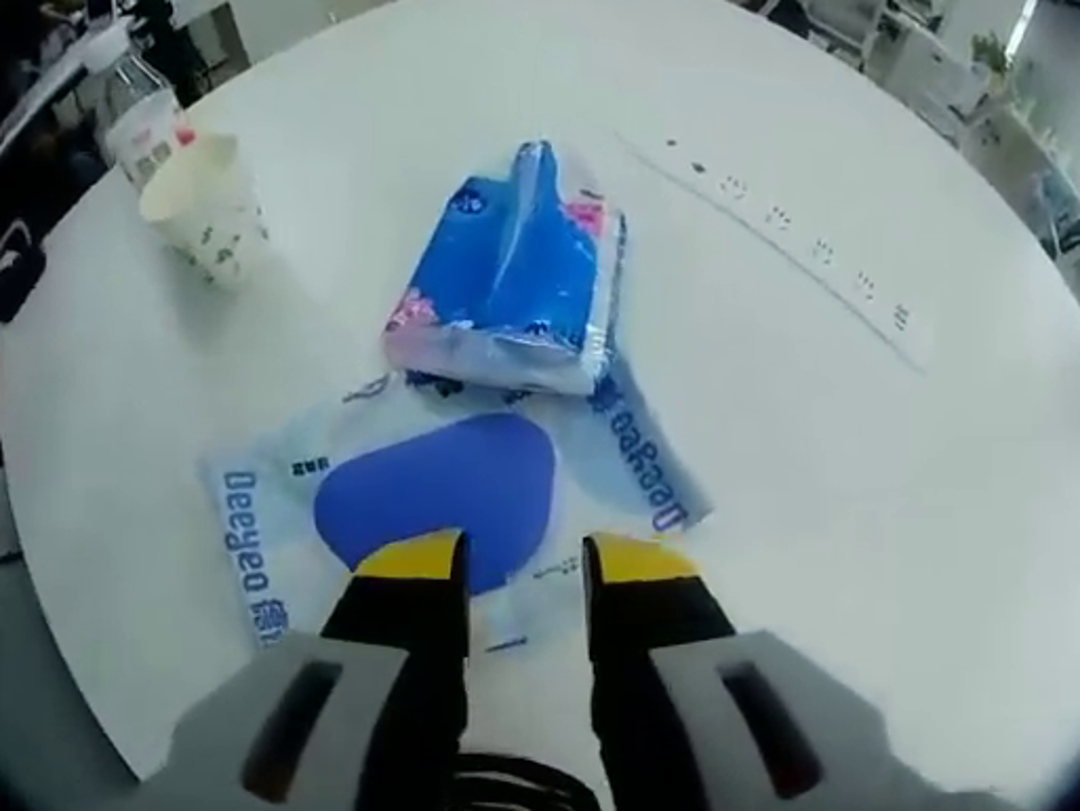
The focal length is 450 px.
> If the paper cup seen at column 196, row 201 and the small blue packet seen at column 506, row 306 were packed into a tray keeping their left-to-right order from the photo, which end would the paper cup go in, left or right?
left
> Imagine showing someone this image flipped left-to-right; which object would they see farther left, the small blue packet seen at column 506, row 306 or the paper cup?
the small blue packet
